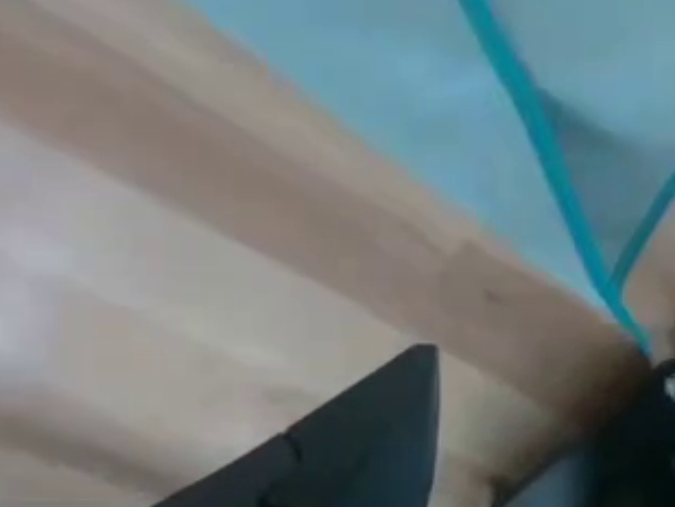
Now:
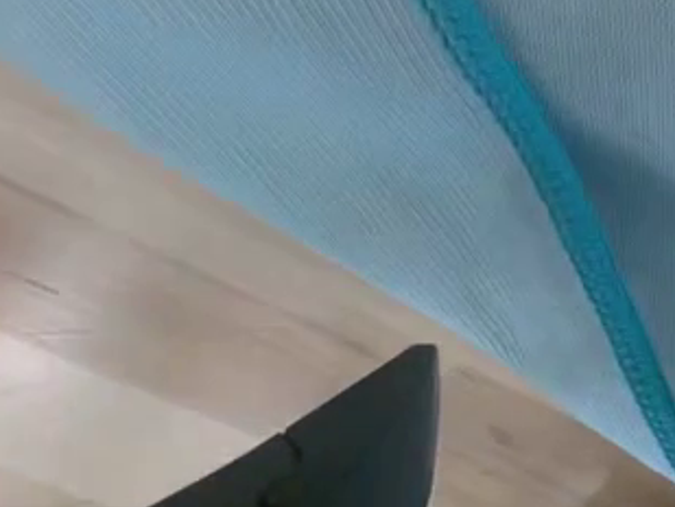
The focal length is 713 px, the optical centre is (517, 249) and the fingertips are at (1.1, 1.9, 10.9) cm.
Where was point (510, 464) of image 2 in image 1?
[497, 318]
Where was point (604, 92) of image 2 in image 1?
[562, 75]
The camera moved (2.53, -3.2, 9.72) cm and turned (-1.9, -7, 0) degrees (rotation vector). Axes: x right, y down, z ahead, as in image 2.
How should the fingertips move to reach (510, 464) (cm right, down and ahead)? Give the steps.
Same point in image 1: (497, 318)
Lens distortion: small
Without the rotation = (497, 318) rotated by (1.9, 7, 0) degrees = (584, 294)
Shift in y = 294 − 464 = -170 px
Pixels from centre = 294 − 249 = 45 px
Depth = (focal length × move down − pixels from centre × move ahead) / shift = (713 × (-3.2) − 45 × 9.72) / (-170) = (-2281.6 − 437.4) / (-170) = -2719 / (-170) = 16.0 cm
Right of the camera = (x − centre x) × depth / focal length = (510 − 517) × 16.0 / 713 = -0.2 cm
Down from the camera = (y − centre y) × depth / focal length = (464 − 249) × 16.0 / 713 = 4.8 cm
From the fingertips = (right, down, depth) − fingertips = (-0.2, 4.8, 16.0) − (1.1, 1.9, 10.9) = (-1.3, 2.9, 5.1) cm
Would the fingertips close on that exact spot? no
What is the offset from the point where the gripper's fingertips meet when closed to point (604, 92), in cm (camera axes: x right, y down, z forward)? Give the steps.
Same point in image 1: (562, 75)
Lens distortion: small
Without the rotation = (562, 75) rotated by (1.9, 7, 0) degrees = (651, 47)
Shift in x = 651 − 604 = 47 px
Pixels from centre = 651 − 517 = 134 px
Depth = (focal length × move right − pixels from centre × move ahead) / shift = (713 × 2.53 − 134 × 9.72) / 47 = (1803.89 − 1302.48) / 47 = 501.41 / 47 = 10.7 cm
Right of the camera = (x − centre x) × depth / focal length = (604 − 517) × 10.7 / 713 = 1.3 cm
Down from the camera = (y − centre y) × depth / focal length = (92 − 249) × 10.7 / 713 = -2.4 cm
From the fingertips = (right, down, depth) − fingertips = (1.3, -2.4, 10.7) − (1.1, 1.9, 10.9) = (0.2, -4.3, -0.2) cm
Would the fingertips close on that exact spot? no
